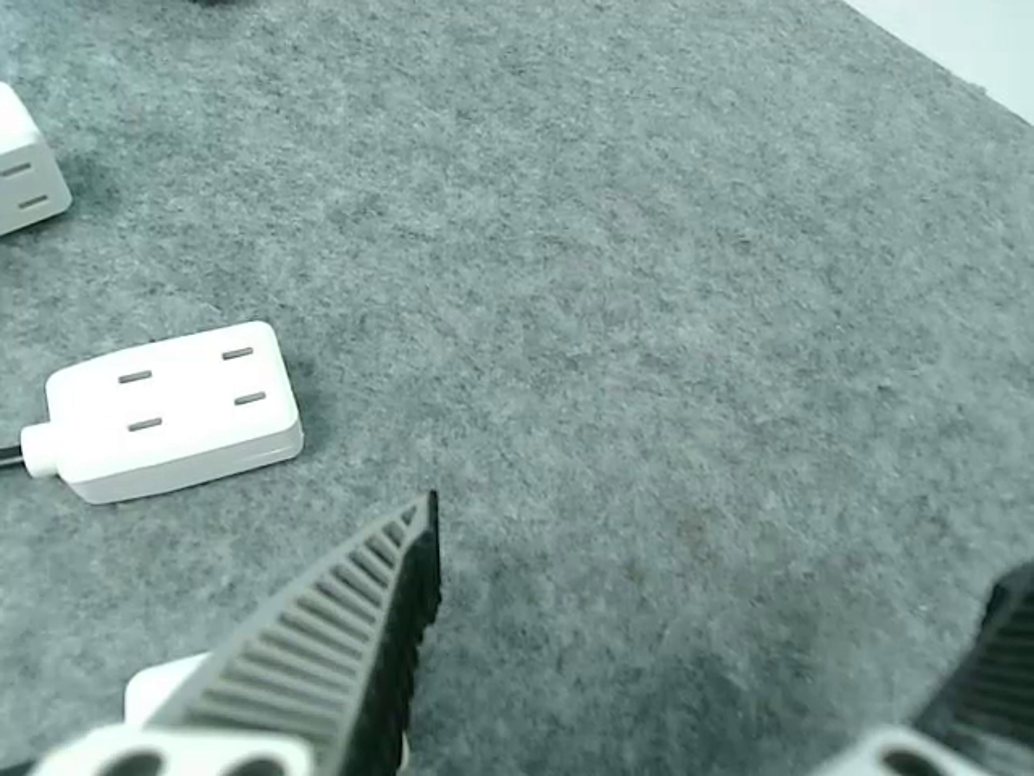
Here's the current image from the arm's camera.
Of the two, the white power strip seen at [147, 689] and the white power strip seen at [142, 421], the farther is the white power strip seen at [142, 421].
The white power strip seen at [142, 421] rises 2.1 cm from the table.
